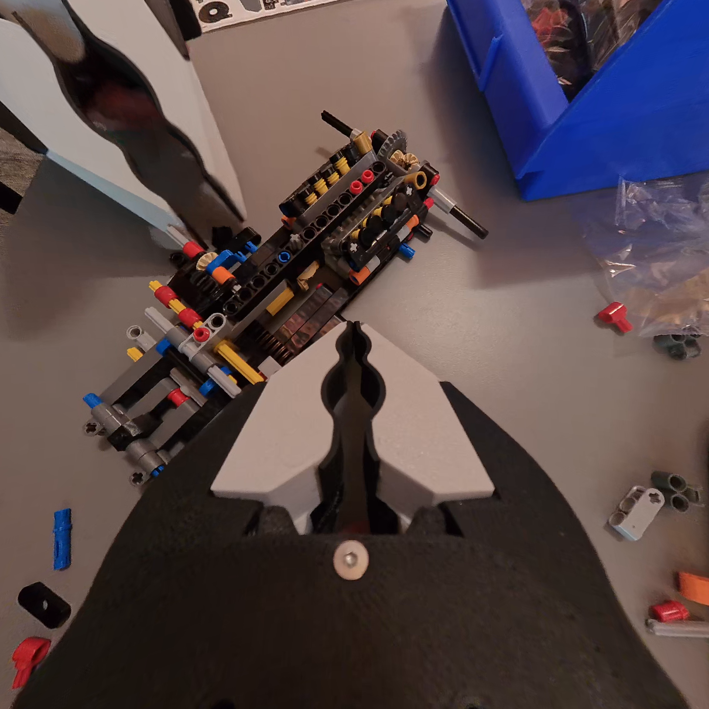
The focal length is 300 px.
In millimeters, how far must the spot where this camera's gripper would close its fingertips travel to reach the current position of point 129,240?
147

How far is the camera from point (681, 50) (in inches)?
3.82

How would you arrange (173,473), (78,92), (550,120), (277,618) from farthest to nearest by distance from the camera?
(78,92) → (550,120) → (173,473) → (277,618)

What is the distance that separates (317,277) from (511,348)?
107 millimetres

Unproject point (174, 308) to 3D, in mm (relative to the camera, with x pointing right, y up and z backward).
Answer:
(-81, 21, -134)

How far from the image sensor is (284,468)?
2.69 inches

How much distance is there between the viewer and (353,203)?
0.140m

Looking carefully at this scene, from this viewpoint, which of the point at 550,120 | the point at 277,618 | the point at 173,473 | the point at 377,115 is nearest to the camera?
the point at 277,618

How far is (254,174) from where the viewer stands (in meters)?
0.186

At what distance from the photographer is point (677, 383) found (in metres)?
0.143

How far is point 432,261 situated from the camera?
6.53 inches

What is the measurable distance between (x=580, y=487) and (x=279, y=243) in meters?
0.180

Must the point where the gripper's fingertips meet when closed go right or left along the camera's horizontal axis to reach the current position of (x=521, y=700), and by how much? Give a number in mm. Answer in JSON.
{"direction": "right", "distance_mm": 20}

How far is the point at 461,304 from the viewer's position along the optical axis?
0.159 metres

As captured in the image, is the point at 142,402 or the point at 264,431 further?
the point at 142,402

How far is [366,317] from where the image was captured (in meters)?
0.159

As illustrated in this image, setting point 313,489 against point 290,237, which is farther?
point 290,237

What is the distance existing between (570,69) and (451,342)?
0.148 metres

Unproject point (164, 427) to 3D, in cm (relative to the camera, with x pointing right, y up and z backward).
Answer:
(-8.8, -3.4, -13.8)

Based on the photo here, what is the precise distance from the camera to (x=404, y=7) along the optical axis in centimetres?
22.0

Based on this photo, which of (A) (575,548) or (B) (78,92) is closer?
(A) (575,548)

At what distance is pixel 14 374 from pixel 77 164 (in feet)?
0.379

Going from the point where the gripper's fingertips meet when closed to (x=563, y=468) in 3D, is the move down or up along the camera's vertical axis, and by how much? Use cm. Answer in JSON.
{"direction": "down", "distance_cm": 6.7}

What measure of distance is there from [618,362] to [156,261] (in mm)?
253

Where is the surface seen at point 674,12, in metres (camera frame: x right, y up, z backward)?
(0.092, 0.098, -0.085)

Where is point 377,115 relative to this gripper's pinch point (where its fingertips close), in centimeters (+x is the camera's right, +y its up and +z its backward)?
(1.5, 14.2, -4.2)

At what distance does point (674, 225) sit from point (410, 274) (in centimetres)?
14.3
